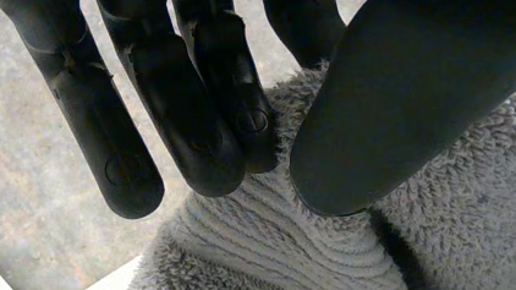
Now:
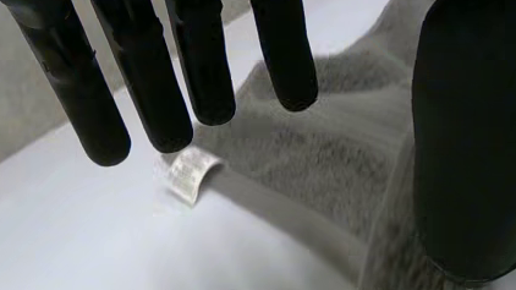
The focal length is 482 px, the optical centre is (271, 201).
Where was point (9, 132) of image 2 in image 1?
[100, 259]
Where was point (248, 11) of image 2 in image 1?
hidden
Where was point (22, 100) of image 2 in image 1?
[113, 230]
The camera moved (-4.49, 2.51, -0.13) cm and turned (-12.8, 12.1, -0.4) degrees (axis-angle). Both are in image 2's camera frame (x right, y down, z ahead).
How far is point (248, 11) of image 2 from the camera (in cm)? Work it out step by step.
Match in image 1: hidden, so can't triangulate
Depth ~ 70.0 cm
